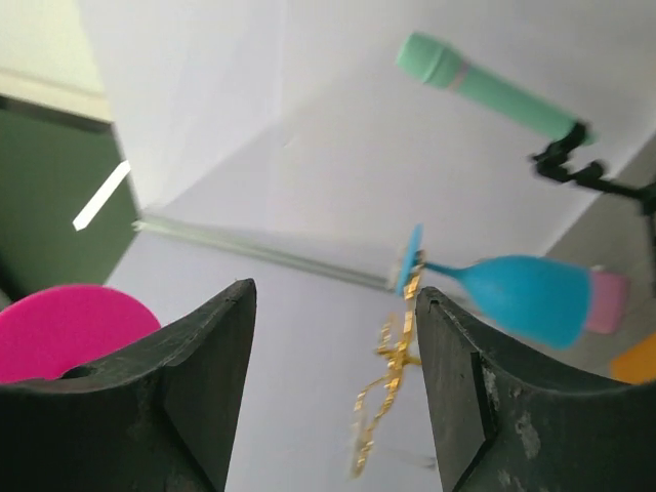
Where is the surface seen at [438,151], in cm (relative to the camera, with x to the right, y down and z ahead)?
(19.7, -16.9, 78.4)

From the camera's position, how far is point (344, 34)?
662 millimetres

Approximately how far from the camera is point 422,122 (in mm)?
748

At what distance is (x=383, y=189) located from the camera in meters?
0.886

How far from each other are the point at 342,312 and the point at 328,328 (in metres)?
0.057

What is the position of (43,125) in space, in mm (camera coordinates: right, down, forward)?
(-873, -370, 1382)

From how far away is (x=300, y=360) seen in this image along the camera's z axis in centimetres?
98.2

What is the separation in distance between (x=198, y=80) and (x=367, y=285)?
60.3 centimetres

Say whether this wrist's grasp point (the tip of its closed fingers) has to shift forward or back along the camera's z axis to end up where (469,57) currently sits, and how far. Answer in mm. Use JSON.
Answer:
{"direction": "forward", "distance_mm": 492}

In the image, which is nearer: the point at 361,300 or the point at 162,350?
the point at 162,350

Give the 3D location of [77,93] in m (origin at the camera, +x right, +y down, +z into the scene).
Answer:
(-0.532, -0.324, 0.955)

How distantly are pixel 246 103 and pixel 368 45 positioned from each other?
251 mm

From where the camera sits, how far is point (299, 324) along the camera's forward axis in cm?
103.1

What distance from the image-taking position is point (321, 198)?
94.7 centimetres

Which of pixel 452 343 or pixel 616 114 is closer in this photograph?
pixel 452 343

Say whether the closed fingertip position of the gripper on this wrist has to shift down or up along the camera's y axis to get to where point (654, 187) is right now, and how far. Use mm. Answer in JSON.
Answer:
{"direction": "up", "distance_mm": 87}

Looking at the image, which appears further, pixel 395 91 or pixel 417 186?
pixel 417 186

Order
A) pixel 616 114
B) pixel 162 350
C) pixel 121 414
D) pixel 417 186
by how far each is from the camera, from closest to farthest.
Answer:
1. pixel 121 414
2. pixel 162 350
3. pixel 616 114
4. pixel 417 186

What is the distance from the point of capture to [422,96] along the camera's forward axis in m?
0.712

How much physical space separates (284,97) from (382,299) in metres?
0.551

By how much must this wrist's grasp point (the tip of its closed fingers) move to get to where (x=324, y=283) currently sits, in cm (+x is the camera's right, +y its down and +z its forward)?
(-1.0, 7.6, 95.3)

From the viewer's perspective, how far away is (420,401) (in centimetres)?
96.5

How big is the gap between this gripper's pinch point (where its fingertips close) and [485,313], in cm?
30.9

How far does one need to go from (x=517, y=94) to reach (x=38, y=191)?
5.647 ft

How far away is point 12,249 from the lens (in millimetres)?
2010

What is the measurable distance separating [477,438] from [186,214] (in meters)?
1.092

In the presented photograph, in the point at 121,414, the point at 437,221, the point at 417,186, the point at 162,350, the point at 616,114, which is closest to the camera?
the point at 121,414
